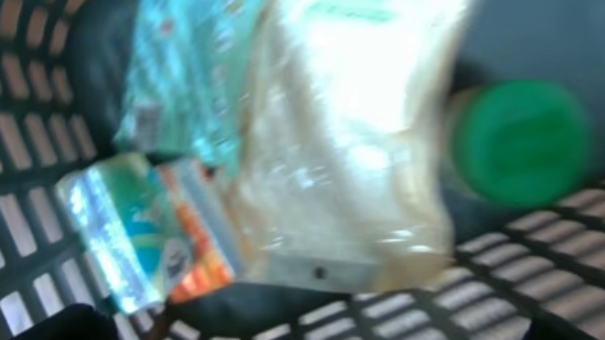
Am I right that the green lid at pixel <520, 133> is wider than 5.3 centimeters? Return a boolean.
true
What's the camera's distance to the green lid at pixel <520, 133>? Give it in cm. Round it. Leave out the unit.
24
